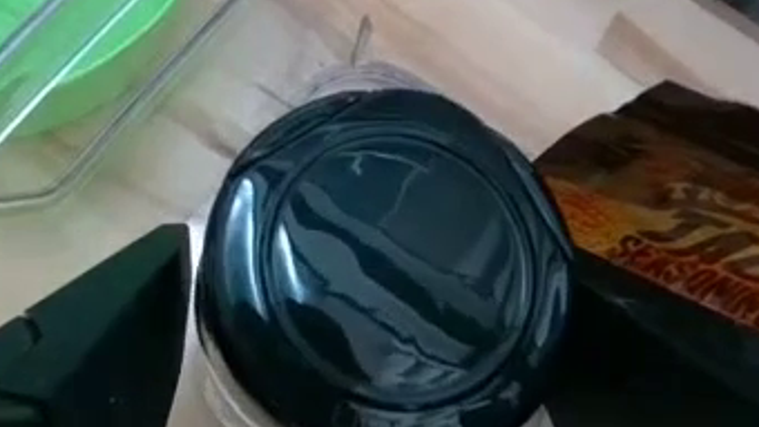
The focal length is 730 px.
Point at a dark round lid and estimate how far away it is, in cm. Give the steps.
Location: (385, 287)
Edges: (205, 231), (563, 321)
Size in the image = √((563 - 205)² + (321 - 231)²) = 369 px
Actual size ≈ 4.2 cm
Distance = focal length · actual size / size in the image = 730 · 4.2 / 369 = 8.3 cm
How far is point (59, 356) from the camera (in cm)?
6.5
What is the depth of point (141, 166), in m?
0.198
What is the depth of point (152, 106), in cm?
20.5
